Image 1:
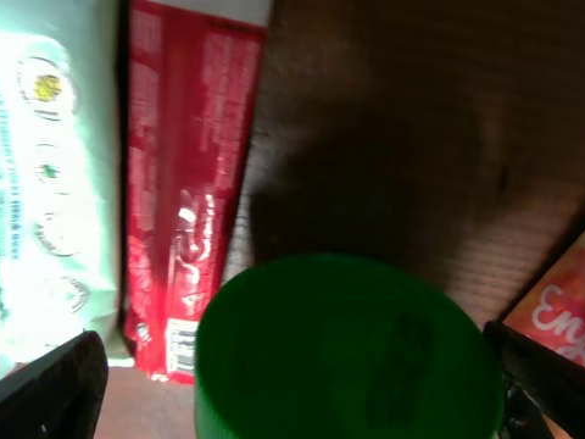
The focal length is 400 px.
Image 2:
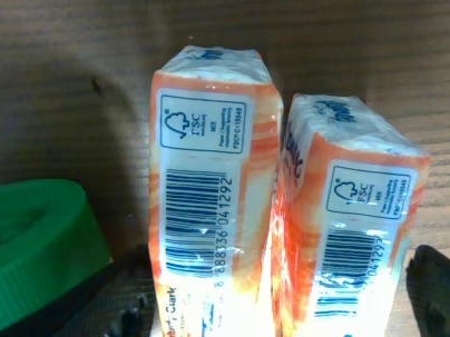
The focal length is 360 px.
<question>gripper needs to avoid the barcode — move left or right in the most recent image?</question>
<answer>left</answer>
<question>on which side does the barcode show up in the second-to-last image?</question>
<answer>left</answer>
